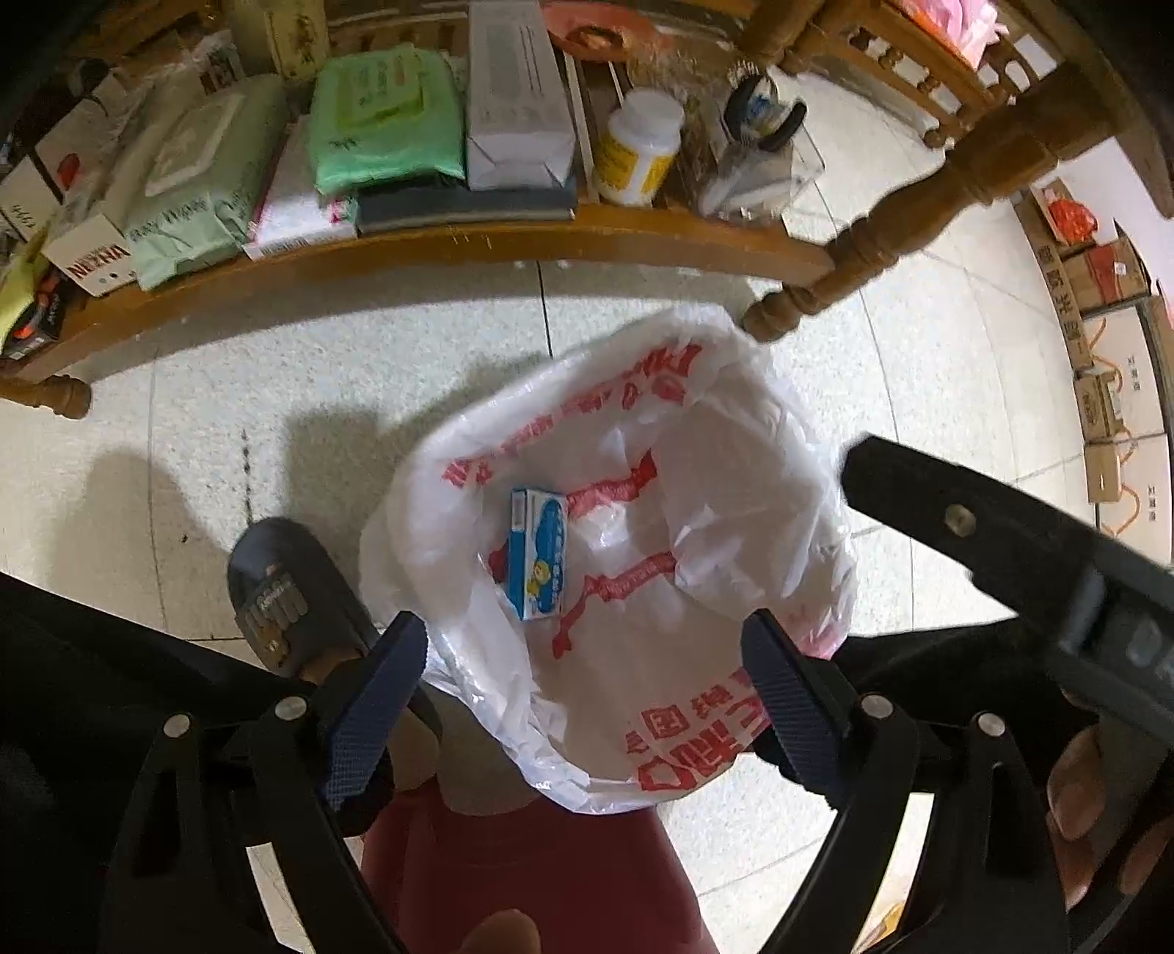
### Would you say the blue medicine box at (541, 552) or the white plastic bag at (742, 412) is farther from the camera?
The blue medicine box

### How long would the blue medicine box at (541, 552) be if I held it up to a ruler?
Roughly 10.9 centimeters

